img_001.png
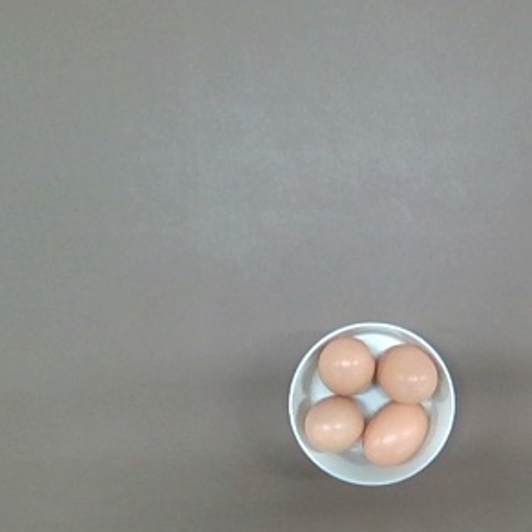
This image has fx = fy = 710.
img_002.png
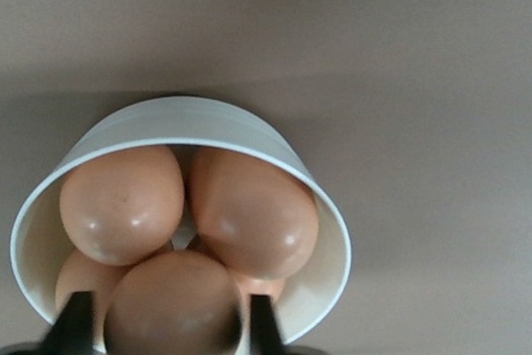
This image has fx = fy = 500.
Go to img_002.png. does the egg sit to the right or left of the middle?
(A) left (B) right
A
